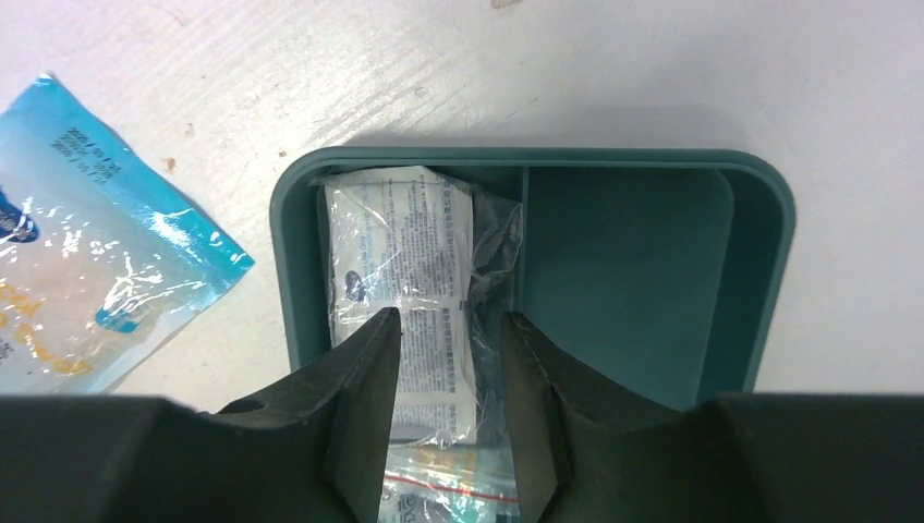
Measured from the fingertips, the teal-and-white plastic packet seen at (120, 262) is 12.5 cm away.
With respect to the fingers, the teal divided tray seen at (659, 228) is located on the right.
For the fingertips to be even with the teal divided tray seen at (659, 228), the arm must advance 3.4 cm.
